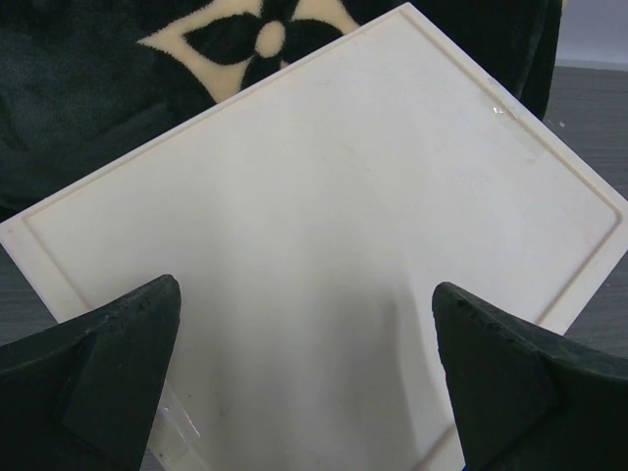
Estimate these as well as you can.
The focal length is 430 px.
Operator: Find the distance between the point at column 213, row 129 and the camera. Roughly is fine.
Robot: 19 cm
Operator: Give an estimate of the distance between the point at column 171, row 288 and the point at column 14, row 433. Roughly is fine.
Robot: 7 cm
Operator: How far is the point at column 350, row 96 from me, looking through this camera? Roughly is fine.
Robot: 21 cm
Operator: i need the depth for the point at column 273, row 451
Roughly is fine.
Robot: 15 cm
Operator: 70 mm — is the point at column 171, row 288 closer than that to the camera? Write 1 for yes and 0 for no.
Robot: 0
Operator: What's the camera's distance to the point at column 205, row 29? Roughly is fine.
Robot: 27 cm
